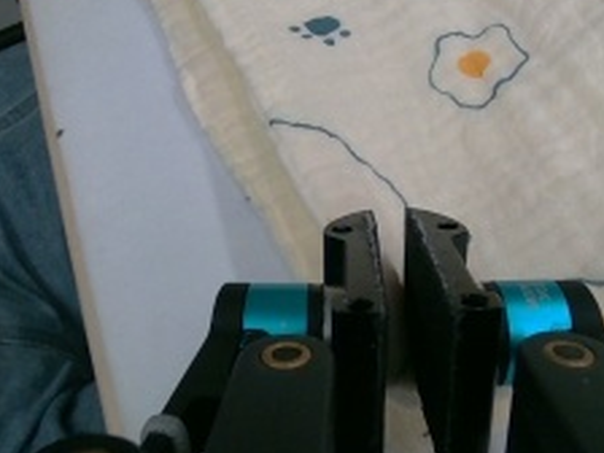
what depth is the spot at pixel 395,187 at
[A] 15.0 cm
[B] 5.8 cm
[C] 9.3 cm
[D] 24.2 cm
A
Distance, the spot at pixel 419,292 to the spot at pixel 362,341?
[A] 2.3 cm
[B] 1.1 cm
A
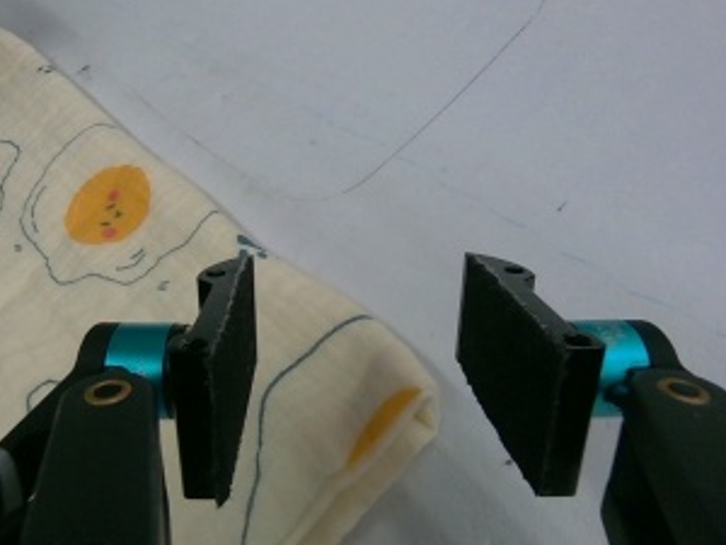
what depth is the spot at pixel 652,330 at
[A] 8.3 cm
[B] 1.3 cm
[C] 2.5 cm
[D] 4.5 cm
A
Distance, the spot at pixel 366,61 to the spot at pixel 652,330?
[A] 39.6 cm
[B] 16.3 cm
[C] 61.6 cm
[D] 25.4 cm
B
